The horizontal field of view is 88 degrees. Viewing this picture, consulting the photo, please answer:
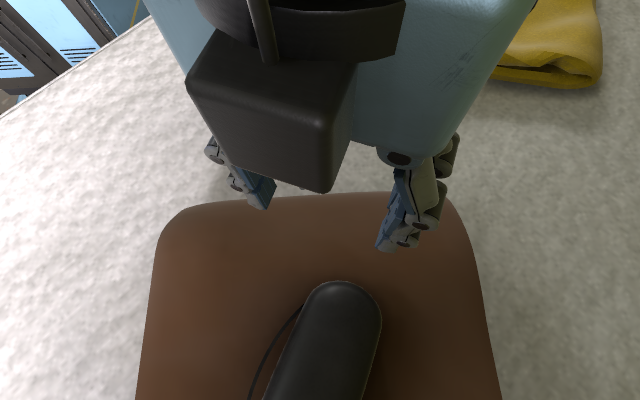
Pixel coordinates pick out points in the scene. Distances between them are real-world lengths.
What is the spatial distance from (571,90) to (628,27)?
0.145m

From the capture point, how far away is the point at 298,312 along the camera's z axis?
0.244 m

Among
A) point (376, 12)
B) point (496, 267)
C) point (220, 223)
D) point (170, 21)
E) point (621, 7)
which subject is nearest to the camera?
point (376, 12)

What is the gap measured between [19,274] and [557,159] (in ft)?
2.214

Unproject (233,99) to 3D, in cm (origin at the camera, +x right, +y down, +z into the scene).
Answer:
(-1.7, -1.9, 6.4)

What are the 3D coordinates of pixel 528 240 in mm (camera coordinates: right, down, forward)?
(236, 46, 378)

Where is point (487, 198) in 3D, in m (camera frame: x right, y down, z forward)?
(0.202, -0.002, 0.402)

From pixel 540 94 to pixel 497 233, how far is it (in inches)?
8.74

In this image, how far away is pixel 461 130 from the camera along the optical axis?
1.468 feet

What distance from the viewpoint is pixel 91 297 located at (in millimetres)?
384

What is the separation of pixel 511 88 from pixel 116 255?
56.4 cm

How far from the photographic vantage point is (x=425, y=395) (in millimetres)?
255

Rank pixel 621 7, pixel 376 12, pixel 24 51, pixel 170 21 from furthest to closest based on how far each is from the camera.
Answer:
pixel 24 51
pixel 621 7
pixel 170 21
pixel 376 12

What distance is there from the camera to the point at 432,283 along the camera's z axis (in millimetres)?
265

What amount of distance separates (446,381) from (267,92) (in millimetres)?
271

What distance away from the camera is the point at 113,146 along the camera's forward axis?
0.463 metres

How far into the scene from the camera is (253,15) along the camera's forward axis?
0.056 meters

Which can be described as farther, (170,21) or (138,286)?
(138,286)

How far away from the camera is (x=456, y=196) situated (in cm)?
40.3

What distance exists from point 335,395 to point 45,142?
0.517 metres

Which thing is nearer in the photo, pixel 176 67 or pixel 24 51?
pixel 176 67

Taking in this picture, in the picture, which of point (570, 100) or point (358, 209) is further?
point (570, 100)

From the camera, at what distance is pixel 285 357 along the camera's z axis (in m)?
0.223
